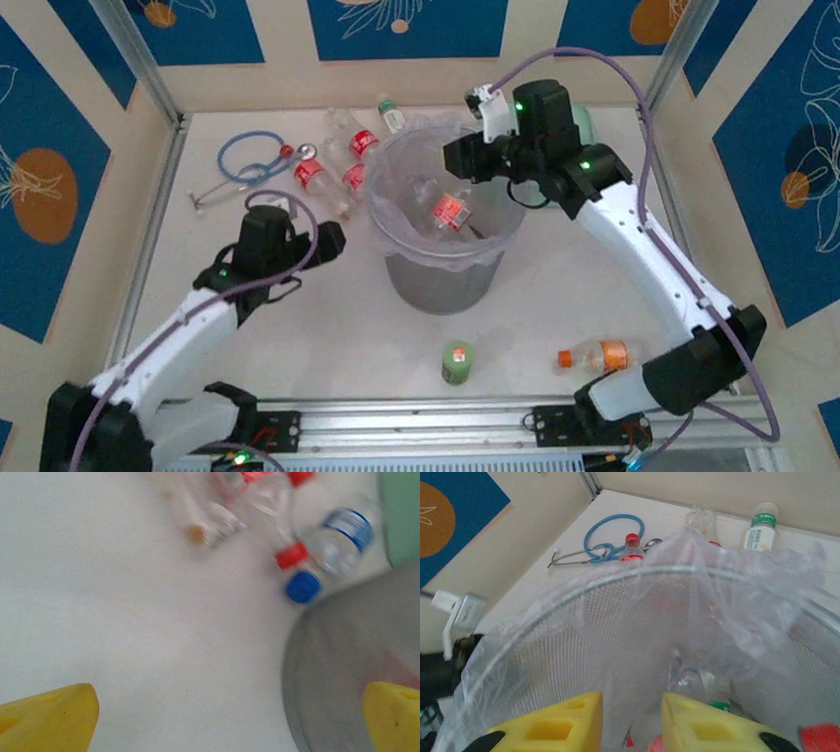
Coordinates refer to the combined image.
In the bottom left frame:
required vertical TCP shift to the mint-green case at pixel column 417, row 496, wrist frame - 3.1 cm up
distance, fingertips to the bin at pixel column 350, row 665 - 14.9 cm
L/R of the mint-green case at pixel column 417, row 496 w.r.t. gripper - right
